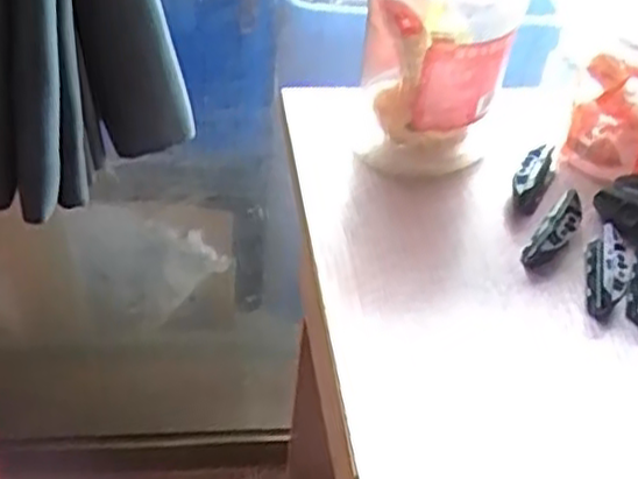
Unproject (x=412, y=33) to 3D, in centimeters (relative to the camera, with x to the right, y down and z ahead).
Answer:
(5.9, -13.0, 53.1)

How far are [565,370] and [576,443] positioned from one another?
0.049 meters

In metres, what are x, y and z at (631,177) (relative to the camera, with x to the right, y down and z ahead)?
(0.228, -0.045, 0.611)

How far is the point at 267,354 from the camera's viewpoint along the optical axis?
1403 mm

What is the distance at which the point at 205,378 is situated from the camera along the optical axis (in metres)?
1.477

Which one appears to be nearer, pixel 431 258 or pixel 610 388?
pixel 610 388

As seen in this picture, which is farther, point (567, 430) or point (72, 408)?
point (72, 408)

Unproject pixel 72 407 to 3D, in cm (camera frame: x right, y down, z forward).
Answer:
(-43.2, 29.4, 151.8)

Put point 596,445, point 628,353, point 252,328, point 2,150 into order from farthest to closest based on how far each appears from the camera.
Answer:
point 252,328, point 2,150, point 628,353, point 596,445

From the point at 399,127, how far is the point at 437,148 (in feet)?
0.107

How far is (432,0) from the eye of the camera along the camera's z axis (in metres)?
0.587

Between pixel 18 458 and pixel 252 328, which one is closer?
pixel 18 458

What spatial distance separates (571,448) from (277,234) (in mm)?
842

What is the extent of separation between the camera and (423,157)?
23.76 inches

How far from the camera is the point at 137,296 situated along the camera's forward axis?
55.48 inches

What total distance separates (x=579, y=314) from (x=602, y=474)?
0.374ft

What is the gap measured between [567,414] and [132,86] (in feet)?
1.381

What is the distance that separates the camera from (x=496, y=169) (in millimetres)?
632

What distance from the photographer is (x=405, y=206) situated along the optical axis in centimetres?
58.7

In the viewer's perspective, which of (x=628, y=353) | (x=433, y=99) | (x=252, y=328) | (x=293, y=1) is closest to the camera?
(x=628, y=353)

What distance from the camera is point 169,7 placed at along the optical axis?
82.0cm

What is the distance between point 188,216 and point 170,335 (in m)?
0.231

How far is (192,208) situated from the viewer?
134.8 cm
